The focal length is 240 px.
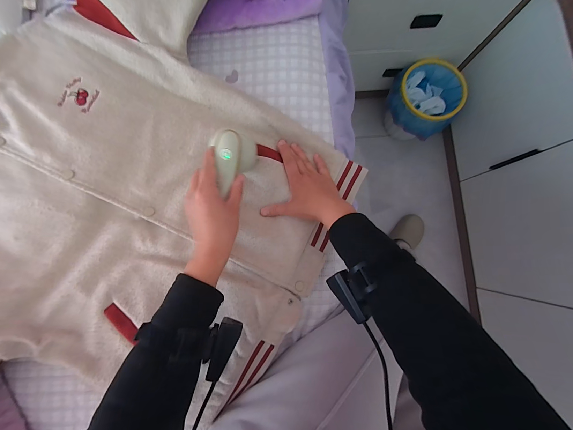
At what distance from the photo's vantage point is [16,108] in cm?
37.5

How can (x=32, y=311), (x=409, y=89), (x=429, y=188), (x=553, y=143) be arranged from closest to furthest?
1. (x=32, y=311)
2. (x=553, y=143)
3. (x=409, y=89)
4. (x=429, y=188)

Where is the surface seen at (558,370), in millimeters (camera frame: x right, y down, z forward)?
(841, 481, 747)

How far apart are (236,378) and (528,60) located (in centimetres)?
107.6

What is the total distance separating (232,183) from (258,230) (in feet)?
0.325

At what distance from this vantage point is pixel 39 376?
39.6 cm

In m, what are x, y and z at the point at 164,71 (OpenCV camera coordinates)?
(-0.199, -0.233, 0.394)

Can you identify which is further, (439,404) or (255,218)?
(255,218)

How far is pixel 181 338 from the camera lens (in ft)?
0.899

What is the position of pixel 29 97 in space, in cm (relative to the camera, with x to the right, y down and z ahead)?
(-40.0, -18.3, 37.7)

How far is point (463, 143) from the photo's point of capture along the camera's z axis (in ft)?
3.055

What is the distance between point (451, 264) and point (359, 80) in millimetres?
844

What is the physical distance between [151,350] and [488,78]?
1153mm

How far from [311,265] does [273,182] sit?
155mm

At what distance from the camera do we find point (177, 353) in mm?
268

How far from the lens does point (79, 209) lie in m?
0.384

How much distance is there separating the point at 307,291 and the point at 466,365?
22.1 cm

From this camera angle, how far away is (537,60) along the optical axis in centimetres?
66.4

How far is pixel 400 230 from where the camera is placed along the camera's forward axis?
99.9 cm

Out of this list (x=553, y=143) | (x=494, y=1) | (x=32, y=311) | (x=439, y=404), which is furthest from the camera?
(x=494, y=1)

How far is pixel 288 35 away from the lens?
0.452 meters

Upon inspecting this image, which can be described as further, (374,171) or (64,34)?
(374,171)
